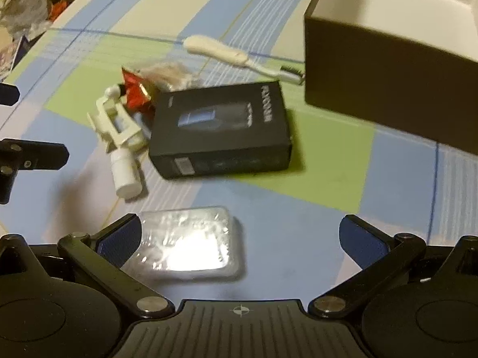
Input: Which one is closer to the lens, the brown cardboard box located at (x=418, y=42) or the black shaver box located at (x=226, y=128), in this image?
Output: the brown cardboard box
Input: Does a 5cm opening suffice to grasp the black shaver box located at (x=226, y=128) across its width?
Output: nope
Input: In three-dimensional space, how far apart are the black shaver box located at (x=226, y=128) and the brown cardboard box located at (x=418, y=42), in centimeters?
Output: 18.1cm
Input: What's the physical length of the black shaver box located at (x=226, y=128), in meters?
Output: 0.126m
